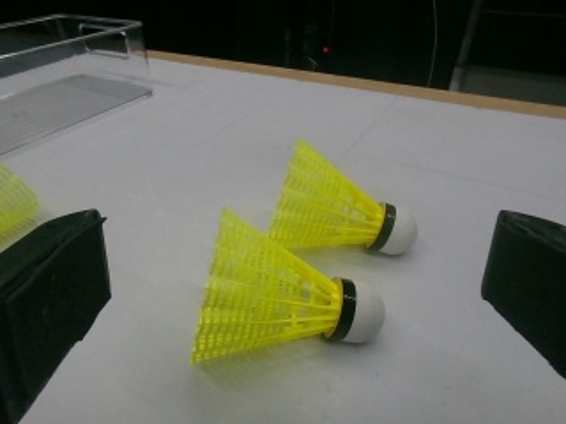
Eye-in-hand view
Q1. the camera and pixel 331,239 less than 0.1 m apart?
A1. no

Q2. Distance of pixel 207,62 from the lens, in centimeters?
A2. Roughly 55.2 cm from the viewpoint.

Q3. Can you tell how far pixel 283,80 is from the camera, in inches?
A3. Somewhere near 18.6 in.

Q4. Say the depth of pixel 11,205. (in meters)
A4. Approximately 0.219 m.

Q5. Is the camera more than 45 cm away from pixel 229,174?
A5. no

